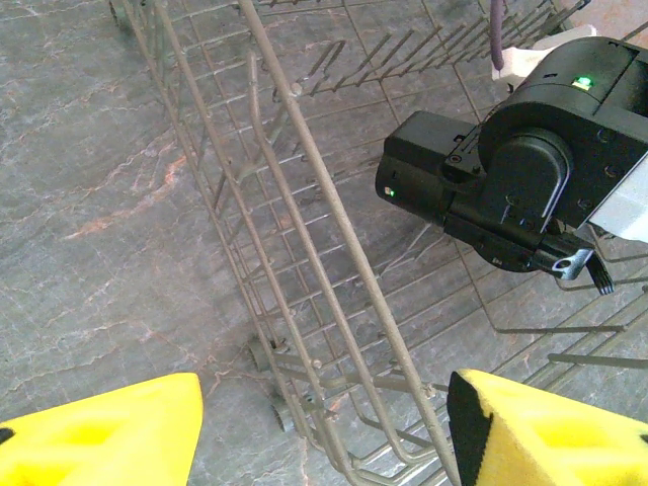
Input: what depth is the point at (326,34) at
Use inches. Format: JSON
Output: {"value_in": 18.1}
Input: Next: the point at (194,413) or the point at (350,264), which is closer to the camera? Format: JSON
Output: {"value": "point at (194,413)"}
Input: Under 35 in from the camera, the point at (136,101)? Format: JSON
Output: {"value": true}
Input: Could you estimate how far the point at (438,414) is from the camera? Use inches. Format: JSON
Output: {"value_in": 15.1}
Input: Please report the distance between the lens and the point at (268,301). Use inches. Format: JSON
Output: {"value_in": 14.4}
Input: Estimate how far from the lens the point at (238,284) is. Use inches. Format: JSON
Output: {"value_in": 14.1}
